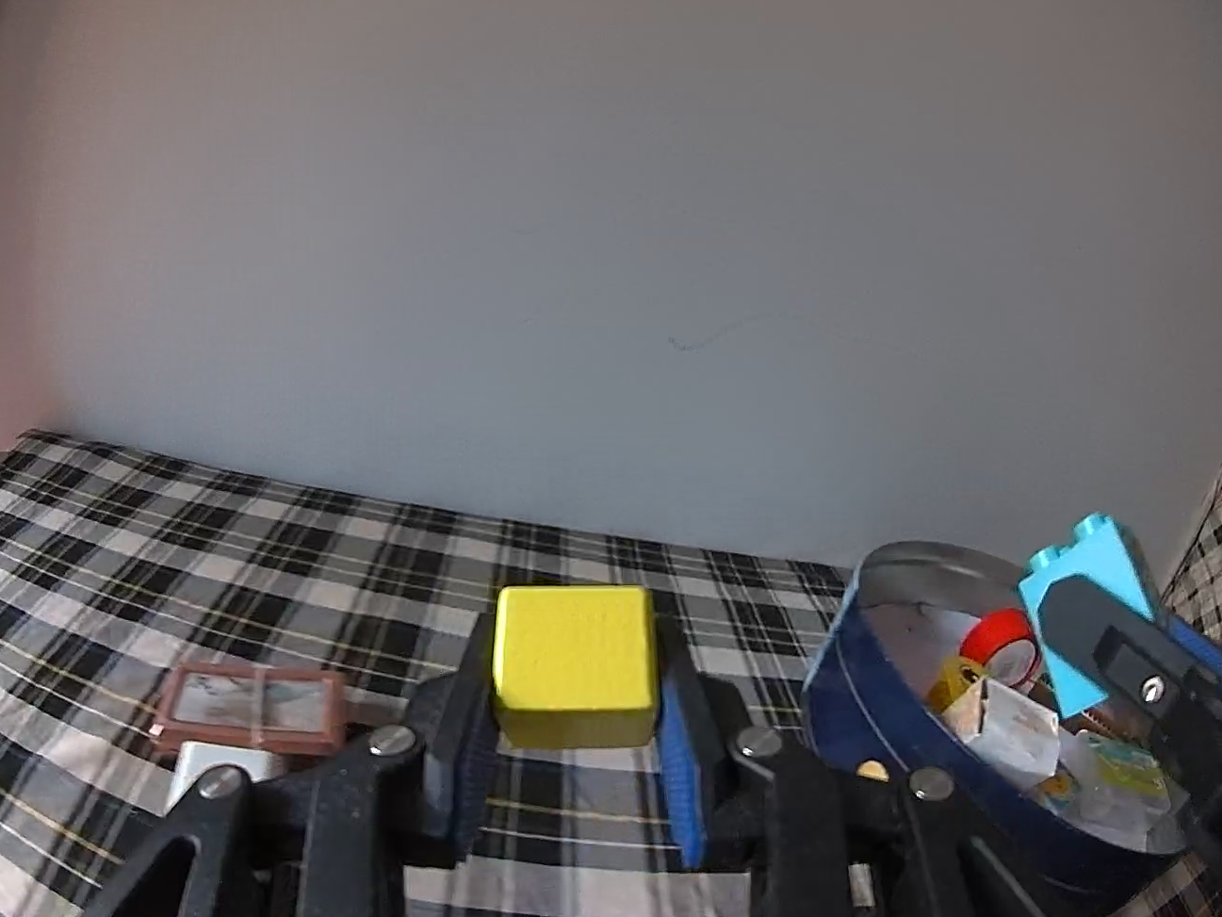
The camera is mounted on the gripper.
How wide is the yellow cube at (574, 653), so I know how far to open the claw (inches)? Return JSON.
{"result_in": 1}
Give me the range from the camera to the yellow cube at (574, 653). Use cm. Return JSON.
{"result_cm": 10}
